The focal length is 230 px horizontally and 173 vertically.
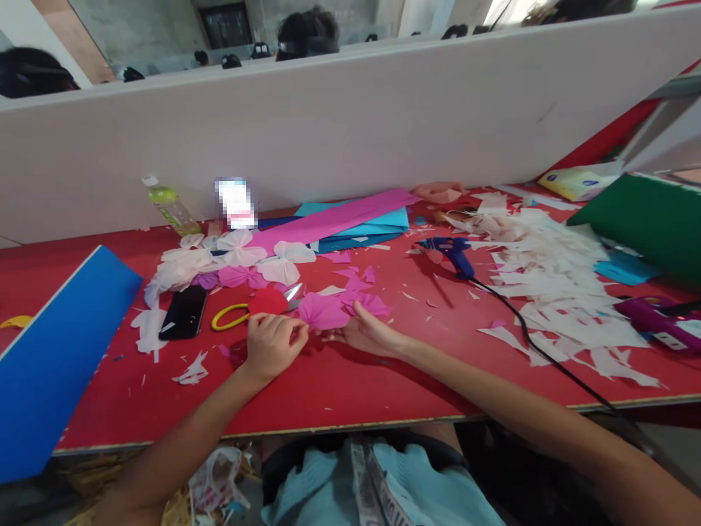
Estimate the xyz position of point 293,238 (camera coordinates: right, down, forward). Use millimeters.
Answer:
(-139, -79, 550)

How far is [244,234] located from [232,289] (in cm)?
18.7

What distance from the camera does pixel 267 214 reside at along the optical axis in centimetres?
62.2

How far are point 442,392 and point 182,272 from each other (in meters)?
0.514

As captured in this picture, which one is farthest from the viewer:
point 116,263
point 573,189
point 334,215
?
point 573,189

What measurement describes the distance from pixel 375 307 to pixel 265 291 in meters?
0.214

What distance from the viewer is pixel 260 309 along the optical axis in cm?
40.3

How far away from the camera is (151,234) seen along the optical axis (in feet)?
1.886

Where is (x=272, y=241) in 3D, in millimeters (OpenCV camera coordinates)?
(-189, -70, 536)

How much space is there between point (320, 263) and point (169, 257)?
0.381m

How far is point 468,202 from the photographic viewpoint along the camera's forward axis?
72.3cm

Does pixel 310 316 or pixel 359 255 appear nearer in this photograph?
pixel 310 316

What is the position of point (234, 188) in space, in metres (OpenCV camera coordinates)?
(-0.280, -0.243, 0.512)

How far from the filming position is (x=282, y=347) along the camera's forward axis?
10.97 inches

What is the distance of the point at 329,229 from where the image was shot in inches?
22.74

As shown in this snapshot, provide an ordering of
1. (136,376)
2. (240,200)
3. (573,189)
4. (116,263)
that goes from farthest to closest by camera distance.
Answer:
(573,189), (240,200), (116,263), (136,376)

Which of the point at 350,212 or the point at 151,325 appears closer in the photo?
the point at 151,325

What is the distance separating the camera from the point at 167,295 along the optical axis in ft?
1.360

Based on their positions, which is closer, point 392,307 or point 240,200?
point 392,307

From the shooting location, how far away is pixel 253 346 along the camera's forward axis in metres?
0.287

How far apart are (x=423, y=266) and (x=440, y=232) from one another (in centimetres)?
16.2

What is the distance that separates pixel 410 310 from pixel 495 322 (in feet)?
0.426

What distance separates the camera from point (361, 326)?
346mm
